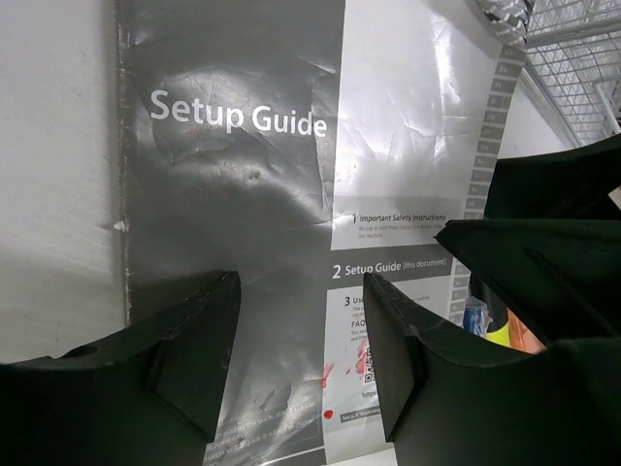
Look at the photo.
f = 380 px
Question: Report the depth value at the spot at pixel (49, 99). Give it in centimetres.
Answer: It's 11.5 centimetres away.

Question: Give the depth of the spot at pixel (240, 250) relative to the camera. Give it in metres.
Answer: Close to 0.154 metres.

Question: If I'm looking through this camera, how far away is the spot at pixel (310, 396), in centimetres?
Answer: The spot at pixel (310, 396) sits about 18.8 centimetres away.

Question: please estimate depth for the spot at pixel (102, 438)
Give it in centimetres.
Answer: I'd say 6.0 centimetres.

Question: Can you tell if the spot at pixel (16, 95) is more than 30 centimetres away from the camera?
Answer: No.

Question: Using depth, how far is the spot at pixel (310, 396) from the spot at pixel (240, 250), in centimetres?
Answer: Straight line: 8.6 centimetres.

